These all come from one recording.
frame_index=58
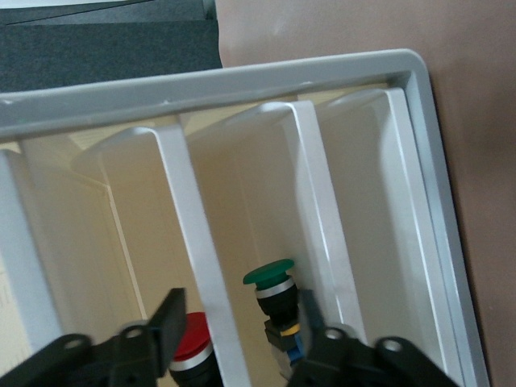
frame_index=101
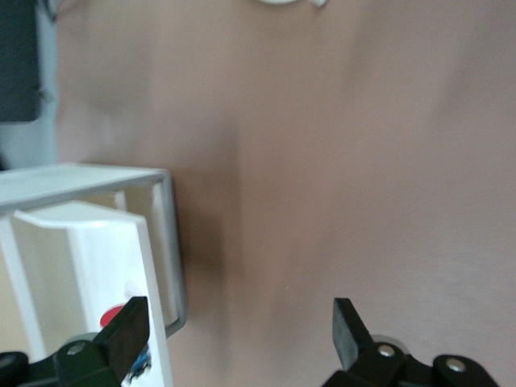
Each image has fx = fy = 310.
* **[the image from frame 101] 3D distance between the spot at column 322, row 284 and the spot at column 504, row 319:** 0.17 m
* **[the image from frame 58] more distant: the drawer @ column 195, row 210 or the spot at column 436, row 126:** the spot at column 436, row 126
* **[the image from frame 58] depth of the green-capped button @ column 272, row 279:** 0.21 m
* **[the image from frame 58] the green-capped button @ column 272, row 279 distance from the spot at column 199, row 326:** 0.05 m
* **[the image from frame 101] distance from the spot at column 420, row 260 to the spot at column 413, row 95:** 0.15 m
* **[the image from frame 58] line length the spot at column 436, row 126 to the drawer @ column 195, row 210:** 0.15 m
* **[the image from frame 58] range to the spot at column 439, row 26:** 0.18 m
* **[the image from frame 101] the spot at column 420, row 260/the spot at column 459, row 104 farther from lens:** the spot at column 420, row 260
